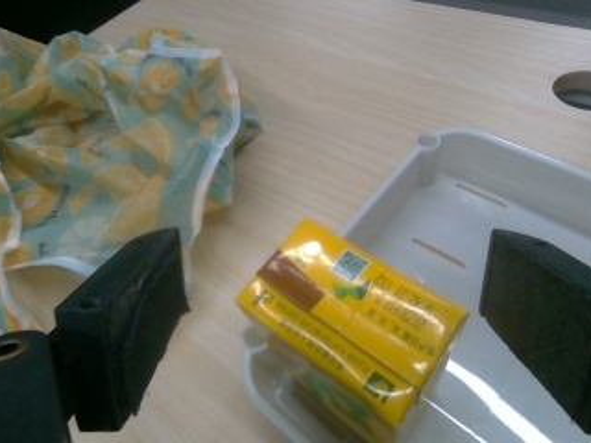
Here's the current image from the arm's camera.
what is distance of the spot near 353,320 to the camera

About 122mm

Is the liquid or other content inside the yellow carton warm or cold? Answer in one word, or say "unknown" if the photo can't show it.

Unknown

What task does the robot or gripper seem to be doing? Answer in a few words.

Moving a carton at a tray

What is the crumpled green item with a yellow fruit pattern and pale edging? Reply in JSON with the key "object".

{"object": "patterned cloth"}

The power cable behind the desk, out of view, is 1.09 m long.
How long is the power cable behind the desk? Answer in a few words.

1.09 m long

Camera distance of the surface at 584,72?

About 326mm

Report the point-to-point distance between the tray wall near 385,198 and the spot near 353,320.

About 136mm

